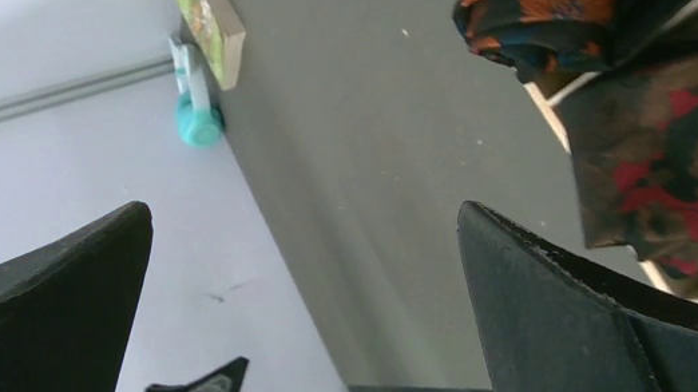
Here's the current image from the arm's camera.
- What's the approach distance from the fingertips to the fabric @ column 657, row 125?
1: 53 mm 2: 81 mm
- 1
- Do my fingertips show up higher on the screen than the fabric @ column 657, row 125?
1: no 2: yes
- 1
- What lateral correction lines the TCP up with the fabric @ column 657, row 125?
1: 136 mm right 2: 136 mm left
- 1
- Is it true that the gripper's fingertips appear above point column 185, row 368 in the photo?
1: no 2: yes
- 2
